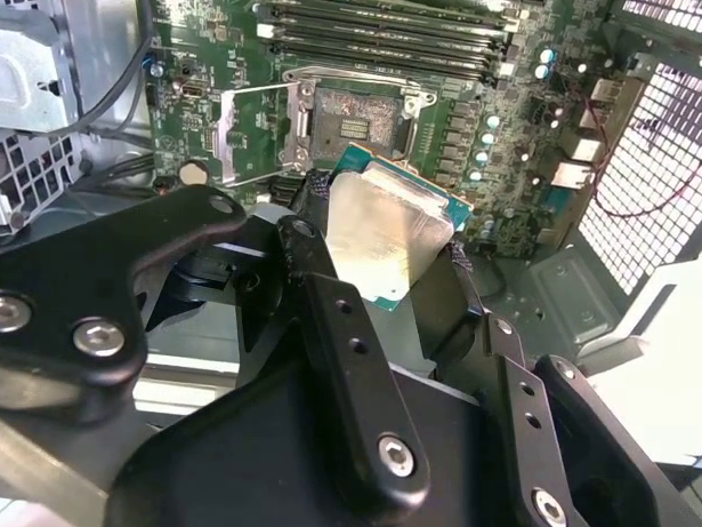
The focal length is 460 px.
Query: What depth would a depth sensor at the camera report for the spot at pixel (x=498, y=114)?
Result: Depth: 30.7 cm.
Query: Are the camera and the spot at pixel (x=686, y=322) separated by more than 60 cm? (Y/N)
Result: N
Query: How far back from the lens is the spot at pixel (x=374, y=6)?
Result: Around 26.1 cm.
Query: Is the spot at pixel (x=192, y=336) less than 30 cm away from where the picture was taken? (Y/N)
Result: Y
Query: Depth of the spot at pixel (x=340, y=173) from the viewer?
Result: Close to 13.4 cm.
